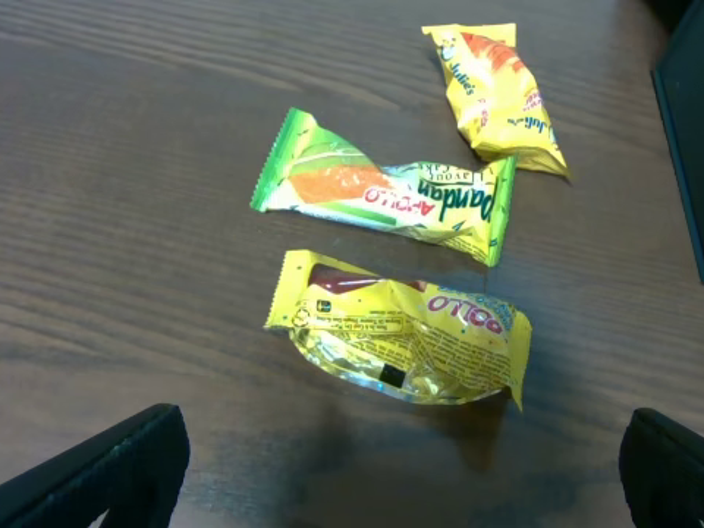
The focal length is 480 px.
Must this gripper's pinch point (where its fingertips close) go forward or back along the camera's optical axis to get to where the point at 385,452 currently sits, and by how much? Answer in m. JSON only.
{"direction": "forward", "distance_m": 0.089}

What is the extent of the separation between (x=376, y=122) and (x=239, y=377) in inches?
6.47

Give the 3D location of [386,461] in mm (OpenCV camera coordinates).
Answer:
(14, 76, 182)

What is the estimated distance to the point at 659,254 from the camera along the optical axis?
0.766 ft

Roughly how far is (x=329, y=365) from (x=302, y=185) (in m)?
0.088

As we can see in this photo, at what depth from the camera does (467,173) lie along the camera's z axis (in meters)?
0.224

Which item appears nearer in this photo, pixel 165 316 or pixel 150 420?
pixel 150 420

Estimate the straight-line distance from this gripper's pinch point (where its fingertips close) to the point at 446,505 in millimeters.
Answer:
100

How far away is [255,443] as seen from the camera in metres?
0.186

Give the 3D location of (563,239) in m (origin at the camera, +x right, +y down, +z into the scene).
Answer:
(0.110, -0.013, 0.238)

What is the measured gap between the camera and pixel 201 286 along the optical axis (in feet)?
0.727

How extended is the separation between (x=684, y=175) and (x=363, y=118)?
0.191 m

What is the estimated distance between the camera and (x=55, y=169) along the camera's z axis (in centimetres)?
25.7

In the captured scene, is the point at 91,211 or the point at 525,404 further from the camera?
the point at 91,211

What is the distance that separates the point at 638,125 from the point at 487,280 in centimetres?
16.5

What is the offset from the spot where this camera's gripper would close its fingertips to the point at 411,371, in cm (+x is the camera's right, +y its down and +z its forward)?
(1.5, 1.0, 9.7)

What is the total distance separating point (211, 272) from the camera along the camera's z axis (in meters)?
0.226

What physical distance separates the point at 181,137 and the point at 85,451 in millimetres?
225

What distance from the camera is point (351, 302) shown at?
0.191 metres

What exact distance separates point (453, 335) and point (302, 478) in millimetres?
78

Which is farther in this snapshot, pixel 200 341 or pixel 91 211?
pixel 91 211

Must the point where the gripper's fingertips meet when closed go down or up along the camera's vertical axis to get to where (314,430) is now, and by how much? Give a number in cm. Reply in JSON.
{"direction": "down", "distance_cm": 3.1}

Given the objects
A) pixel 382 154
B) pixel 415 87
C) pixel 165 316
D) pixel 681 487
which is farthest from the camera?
pixel 415 87

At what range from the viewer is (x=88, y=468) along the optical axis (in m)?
0.072

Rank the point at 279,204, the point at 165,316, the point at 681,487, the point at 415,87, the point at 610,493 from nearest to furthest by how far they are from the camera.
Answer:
the point at 681,487, the point at 610,493, the point at 165,316, the point at 279,204, the point at 415,87

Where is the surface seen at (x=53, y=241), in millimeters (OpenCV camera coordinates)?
(-137, -11, 234)

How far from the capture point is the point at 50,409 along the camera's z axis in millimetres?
193
